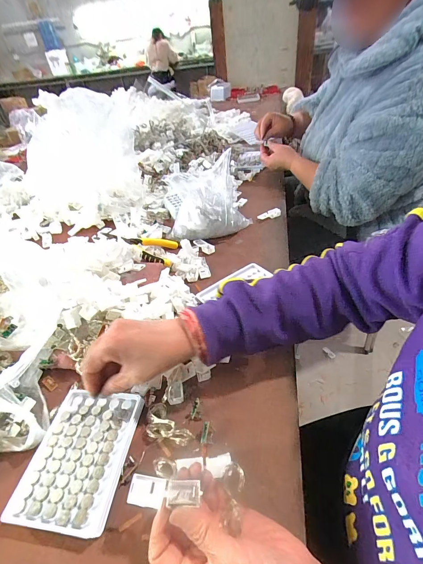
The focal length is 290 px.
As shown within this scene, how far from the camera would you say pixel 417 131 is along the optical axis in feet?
1.824

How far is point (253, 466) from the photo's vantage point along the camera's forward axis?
0.294m

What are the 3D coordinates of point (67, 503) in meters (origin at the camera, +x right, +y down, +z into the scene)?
(-0.133, 0.205, 0.270)

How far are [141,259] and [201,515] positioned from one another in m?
0.413

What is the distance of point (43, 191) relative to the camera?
2.564ft

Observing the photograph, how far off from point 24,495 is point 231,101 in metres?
1.974

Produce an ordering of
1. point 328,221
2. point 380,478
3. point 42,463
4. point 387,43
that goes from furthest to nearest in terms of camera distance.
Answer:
point 328,221
point 387,43
point 42,463
point 380,478

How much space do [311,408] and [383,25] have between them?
111.1 centimetres

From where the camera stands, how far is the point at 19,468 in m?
0.318

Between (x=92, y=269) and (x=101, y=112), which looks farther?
(x=101, y=112)

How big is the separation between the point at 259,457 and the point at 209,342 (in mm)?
130

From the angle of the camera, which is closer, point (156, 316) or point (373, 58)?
point (156, 316)

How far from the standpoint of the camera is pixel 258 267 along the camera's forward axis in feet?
1.725

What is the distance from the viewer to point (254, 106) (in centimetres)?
156.9

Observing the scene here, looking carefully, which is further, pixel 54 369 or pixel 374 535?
pixel 54 369

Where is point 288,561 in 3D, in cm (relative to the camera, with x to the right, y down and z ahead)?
(5.5, 20.1, 21.0)

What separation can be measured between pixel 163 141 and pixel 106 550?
96.1 cm

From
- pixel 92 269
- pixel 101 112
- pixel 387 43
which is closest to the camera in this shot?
pixel 92 269

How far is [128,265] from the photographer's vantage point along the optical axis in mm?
487

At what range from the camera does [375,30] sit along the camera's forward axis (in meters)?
0.663

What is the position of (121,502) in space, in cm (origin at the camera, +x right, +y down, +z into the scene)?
(-8.8, 21.6, 28.5)

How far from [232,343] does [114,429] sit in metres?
0.158

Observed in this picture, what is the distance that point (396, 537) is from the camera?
8.42 inches
